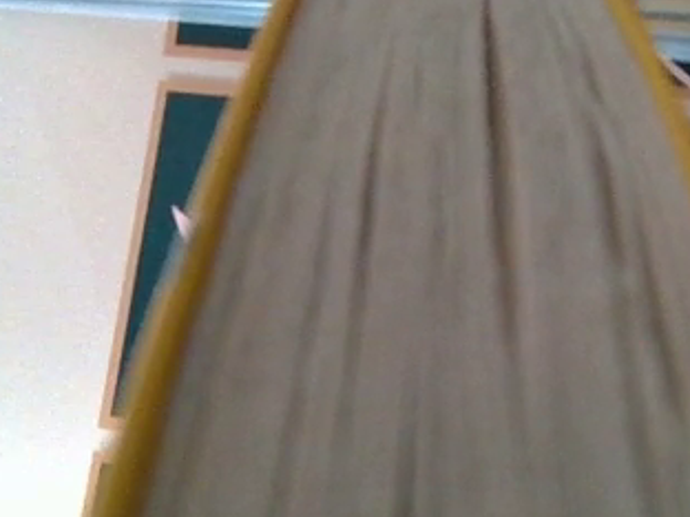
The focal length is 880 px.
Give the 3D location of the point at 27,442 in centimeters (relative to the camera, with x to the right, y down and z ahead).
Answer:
(-28.7, 16.9, 81.5)

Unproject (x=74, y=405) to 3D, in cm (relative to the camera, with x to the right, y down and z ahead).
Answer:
(-24.4, 13.4, 81.3)

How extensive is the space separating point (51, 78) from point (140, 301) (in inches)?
9.28

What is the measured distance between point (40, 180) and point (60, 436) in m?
0.24

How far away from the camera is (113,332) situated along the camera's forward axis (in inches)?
32.10

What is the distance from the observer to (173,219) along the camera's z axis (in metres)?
0.82

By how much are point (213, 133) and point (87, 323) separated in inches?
8.24

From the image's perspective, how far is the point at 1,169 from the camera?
0.86 m

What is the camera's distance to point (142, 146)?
0.84m

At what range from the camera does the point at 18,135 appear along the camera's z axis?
0.86m

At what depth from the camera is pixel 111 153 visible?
843mm

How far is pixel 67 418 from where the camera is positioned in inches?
31.94

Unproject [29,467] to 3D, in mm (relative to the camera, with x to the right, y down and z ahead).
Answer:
(-284, 190, 810)

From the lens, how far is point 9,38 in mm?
879

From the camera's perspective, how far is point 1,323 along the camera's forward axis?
0.84m
